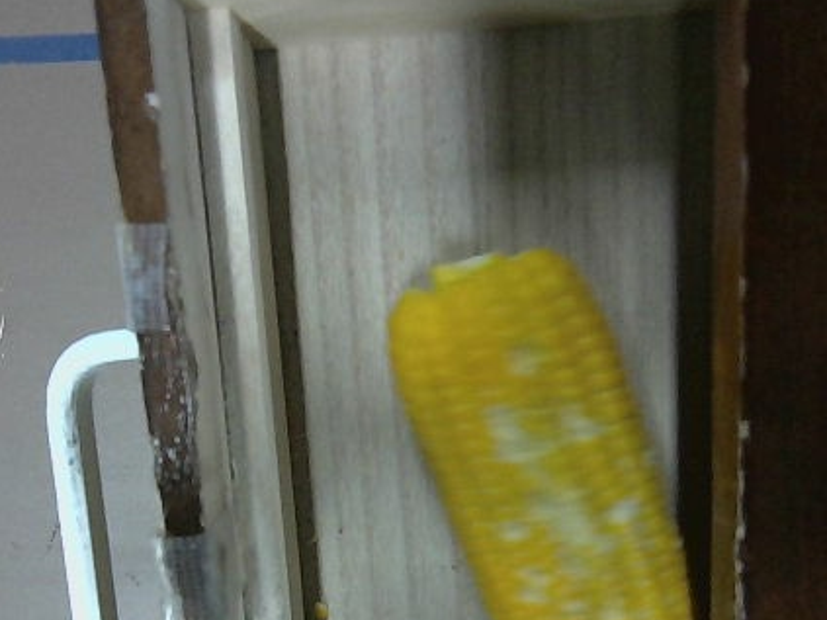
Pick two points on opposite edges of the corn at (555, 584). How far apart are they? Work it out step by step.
Real span: about 4.9 cm
Edge pixels: (488, 611), (679, 536)
Apparent span = sqrt((679 - 488)^2 + (611 - 536)^2) = 205 px
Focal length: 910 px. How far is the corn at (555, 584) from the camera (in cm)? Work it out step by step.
Distance = focal length * real span / apparent span = 910 * 4.9 / 205 = 21.8 cm
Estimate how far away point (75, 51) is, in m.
0.347
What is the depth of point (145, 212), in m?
0.167
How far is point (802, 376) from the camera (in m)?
0.153
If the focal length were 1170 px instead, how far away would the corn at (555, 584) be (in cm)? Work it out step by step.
Distance = focal length * real span / apparent span = 1170 * 4.9 / 205 = 28.0 cm
